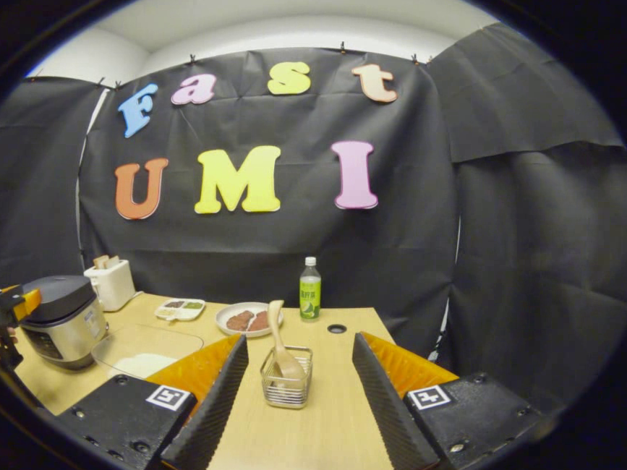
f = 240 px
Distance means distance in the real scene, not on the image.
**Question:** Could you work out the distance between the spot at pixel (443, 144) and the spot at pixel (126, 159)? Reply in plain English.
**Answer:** Around 149.5cm.

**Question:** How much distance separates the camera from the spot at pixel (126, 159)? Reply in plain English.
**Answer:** About 80.8cm from the camera.

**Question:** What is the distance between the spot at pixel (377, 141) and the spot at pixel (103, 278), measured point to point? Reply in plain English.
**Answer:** Straight line: 118.1cm.

